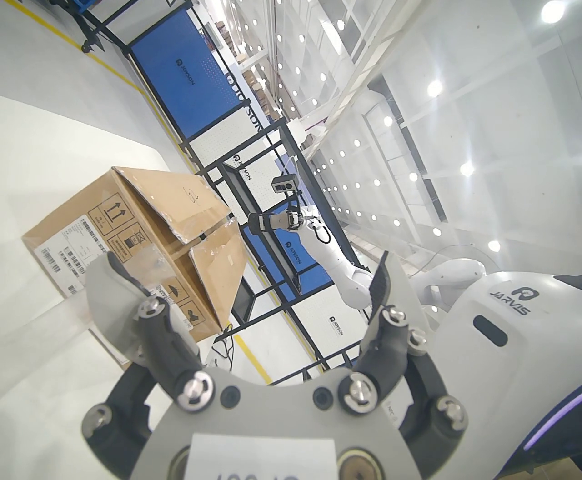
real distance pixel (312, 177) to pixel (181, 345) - 0.99 m
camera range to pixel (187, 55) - 2.68 m
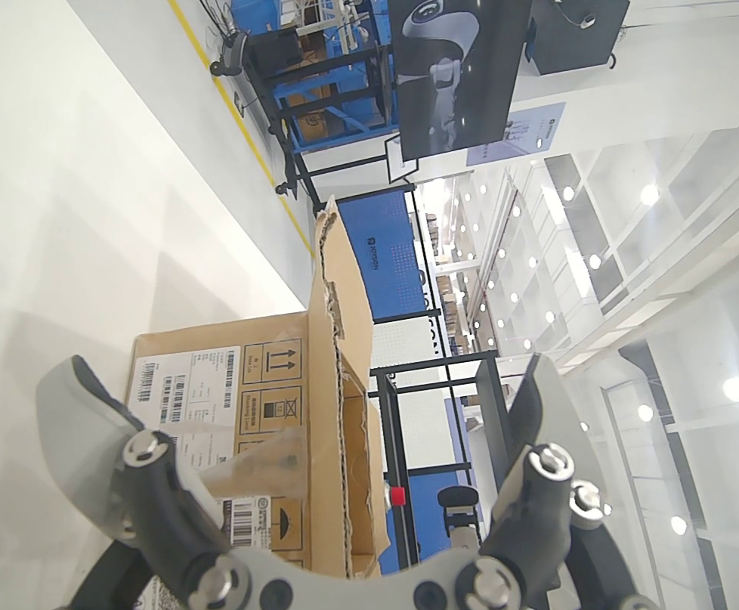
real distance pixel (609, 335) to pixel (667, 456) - 1.76 m
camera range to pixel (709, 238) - 3.72 m
